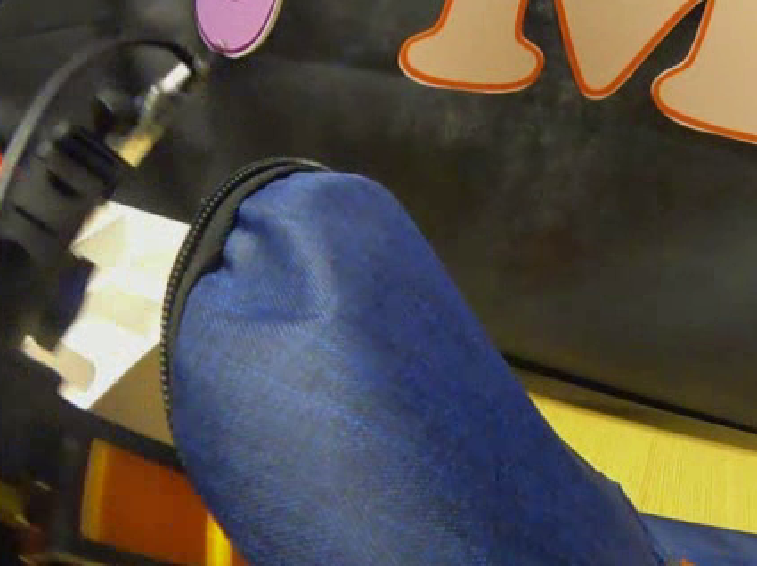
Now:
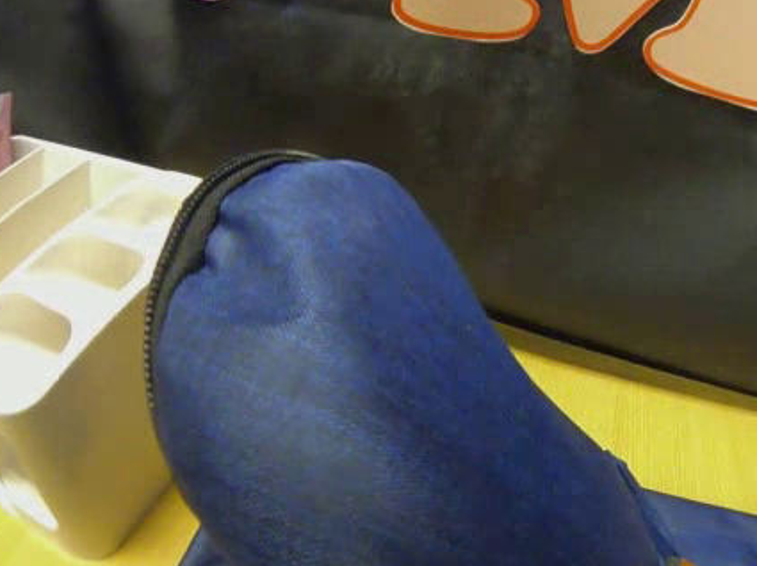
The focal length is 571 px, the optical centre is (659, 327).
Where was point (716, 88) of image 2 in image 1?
[731, 127]
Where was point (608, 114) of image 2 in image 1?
[624, 161]
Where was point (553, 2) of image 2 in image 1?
[555, 48]
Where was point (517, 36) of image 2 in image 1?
[524, 85]
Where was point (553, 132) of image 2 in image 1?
[569, 181]
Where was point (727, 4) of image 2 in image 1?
[732, 38]
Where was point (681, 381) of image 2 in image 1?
[719, 429]
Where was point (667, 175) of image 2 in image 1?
[688, 219]
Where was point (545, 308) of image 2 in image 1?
[578, 360]
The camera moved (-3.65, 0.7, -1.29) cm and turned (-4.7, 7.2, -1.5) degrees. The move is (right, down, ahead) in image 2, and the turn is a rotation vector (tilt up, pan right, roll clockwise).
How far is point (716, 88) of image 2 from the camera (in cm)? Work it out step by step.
In image 1: (731, 127)
Lens distortion: too large to triangulate
Depth by eye ≈ 42.2 cm
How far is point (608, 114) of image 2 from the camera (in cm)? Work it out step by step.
In image 1: (624, 161)
Lens distortion: too large to triangulate
Depth by eye ≈ 42.5 cm
